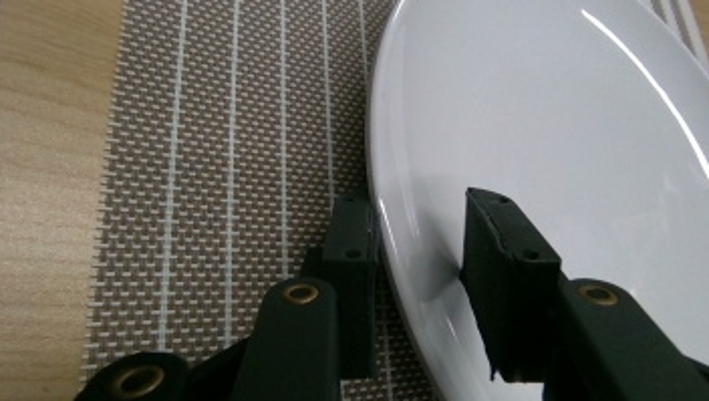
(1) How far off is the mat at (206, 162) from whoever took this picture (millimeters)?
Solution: 104 mm or so.
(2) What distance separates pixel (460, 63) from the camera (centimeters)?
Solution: The depth is 13.7 cm.
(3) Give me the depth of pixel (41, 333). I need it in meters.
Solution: Depth: 0.082 m.
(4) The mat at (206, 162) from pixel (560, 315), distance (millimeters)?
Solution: Roughly 81 mm in a straight line.
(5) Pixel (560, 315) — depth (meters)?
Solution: Around 0.065 m.
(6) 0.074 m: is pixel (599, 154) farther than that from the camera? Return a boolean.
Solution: true
